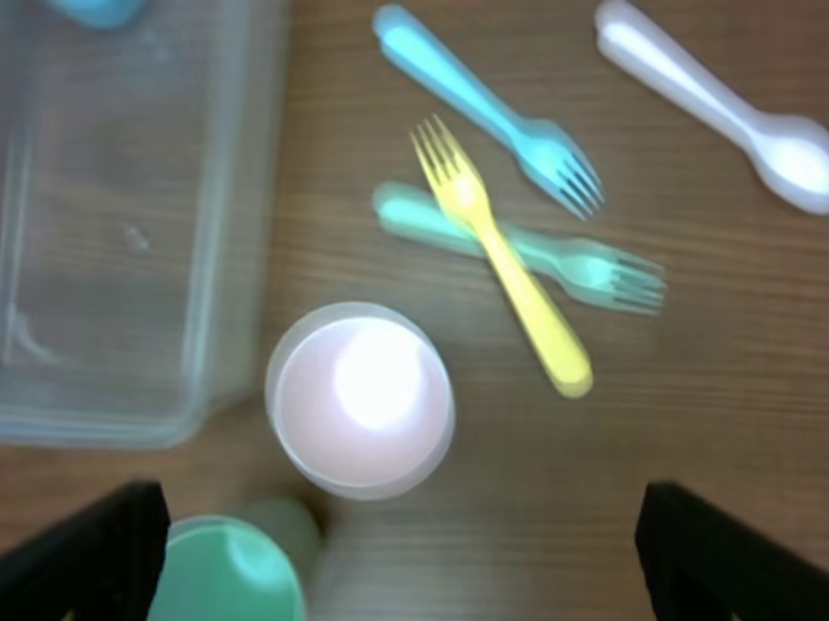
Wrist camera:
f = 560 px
> Which way would you flick the teal utensil @ x=612, y=278, right or left from the camera's view, to shrink its gap to the white spoon @ x=791, y=149?
Right
> In a horizontally flipped copy of this photo, which side would the white spoon @ x=791, y=149 be on compared with the teal utensil @ x=612, y=278, left or right?
Left
